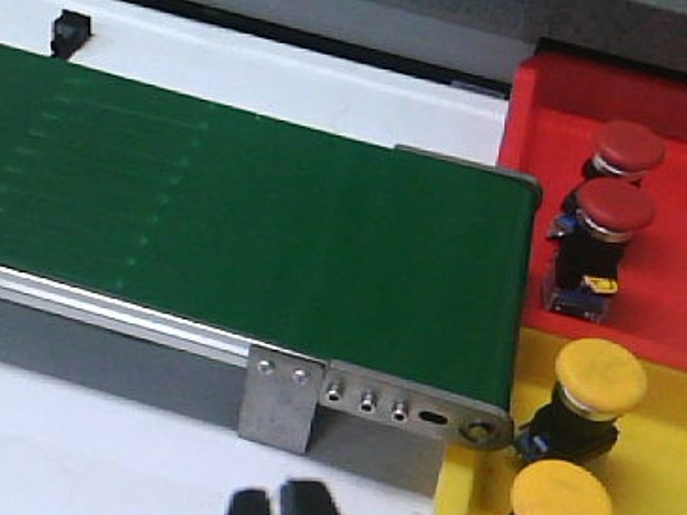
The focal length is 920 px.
Suppose the photo is turned upside down. Does the red button @ column 612, row 203 end up nearer the bottom than the yellow button @ column 558, row 500?
Yes
Should a planner that only sees the right half of the picture be able to grasp the red button @ column 612, row 203?
Yes
